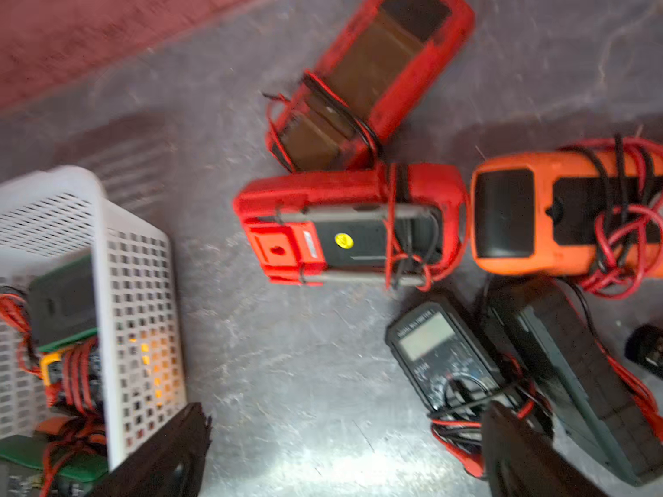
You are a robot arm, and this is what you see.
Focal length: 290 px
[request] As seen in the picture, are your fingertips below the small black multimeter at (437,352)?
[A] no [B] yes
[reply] B
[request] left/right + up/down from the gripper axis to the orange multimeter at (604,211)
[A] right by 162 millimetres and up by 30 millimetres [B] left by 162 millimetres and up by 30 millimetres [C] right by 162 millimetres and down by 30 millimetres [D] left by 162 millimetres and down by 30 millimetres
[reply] A
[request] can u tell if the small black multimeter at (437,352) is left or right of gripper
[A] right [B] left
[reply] A
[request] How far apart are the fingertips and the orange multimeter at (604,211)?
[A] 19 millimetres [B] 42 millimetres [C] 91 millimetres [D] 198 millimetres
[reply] D
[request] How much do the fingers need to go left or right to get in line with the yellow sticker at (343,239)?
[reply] 1 millimetre right
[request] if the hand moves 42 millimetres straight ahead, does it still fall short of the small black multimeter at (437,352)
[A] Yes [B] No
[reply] A
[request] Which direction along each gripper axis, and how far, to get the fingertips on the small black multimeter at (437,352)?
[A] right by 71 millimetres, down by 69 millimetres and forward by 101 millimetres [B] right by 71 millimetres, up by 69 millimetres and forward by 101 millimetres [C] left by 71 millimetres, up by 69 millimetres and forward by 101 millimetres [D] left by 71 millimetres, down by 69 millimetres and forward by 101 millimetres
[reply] A
